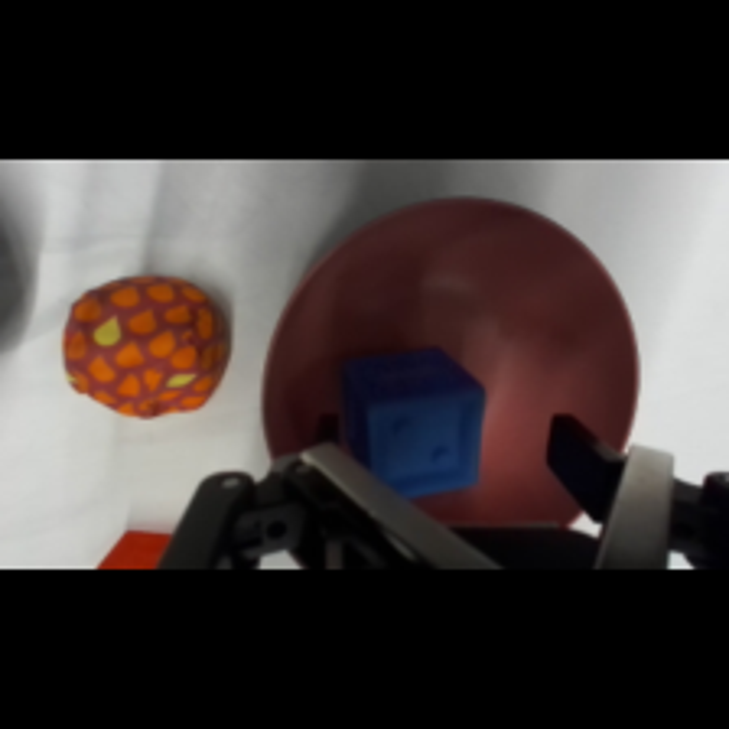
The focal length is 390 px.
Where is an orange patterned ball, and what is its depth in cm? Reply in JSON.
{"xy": [148, 346], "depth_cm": 16.1}
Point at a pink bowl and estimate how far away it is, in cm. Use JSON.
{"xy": [506, 294], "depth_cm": 21.7}
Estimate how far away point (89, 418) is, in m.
0.21
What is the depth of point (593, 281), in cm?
18.0
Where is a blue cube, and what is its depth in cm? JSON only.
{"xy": [414, 421], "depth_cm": 17.0}
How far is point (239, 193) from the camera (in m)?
0.20
